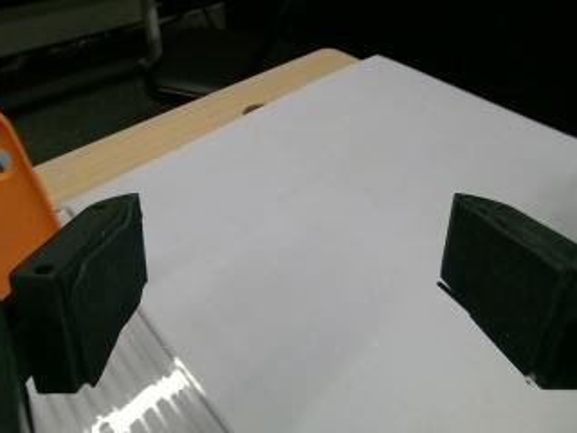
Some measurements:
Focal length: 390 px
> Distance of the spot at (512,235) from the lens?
0.080m
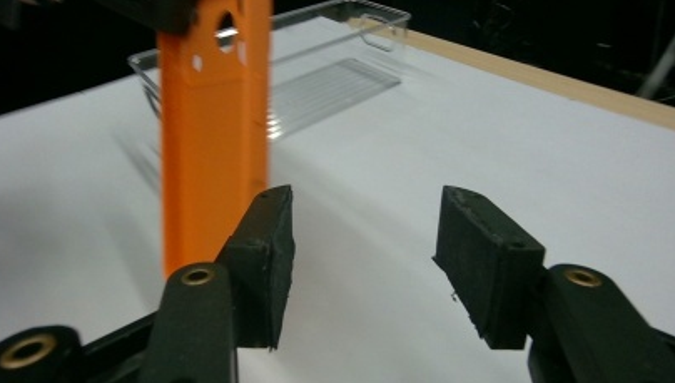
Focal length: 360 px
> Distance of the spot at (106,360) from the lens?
0.062m
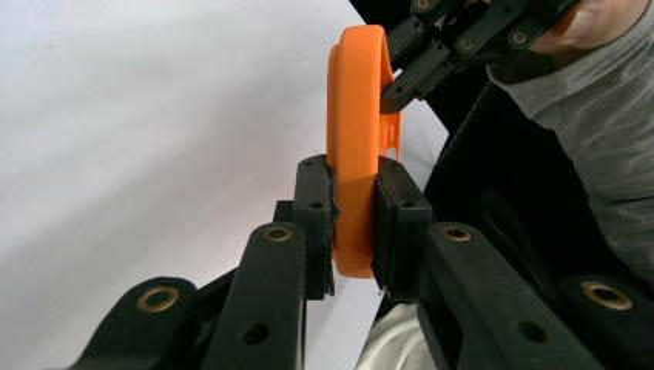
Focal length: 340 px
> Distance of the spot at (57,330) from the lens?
0.131m
